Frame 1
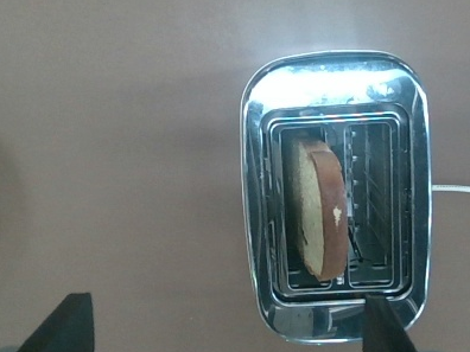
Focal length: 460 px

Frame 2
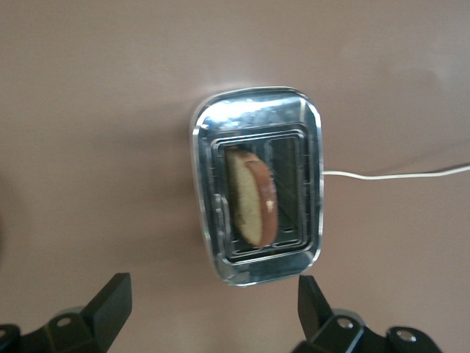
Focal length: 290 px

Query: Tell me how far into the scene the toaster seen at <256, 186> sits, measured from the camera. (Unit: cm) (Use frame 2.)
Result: I'd estimate 29.0 centimetres.
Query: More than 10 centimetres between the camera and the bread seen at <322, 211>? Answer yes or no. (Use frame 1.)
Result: Yes
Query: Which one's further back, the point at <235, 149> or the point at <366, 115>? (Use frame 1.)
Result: The point at <235, 149>, I'd say.
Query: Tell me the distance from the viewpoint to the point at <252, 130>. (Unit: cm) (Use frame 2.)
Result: Its depth is about 31.8 centimetres.
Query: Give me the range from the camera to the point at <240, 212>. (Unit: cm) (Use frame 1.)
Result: Its depth is about 57.5 centimetres.
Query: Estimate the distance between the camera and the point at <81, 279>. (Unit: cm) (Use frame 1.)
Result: Roughly 61.7 centimetres.
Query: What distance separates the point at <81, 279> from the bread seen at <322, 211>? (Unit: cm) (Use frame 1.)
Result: My estimate is 40.5 centimetres.
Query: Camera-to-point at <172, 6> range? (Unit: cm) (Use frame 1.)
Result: Its depth is about 52.7 centimetres.
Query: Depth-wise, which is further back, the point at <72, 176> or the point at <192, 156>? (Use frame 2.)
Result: The point at <72, 176> lies farther out.
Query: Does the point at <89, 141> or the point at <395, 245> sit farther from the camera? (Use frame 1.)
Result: the point at <89, 141>
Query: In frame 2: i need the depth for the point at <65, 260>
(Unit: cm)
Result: It's 51.1 centimetres away.
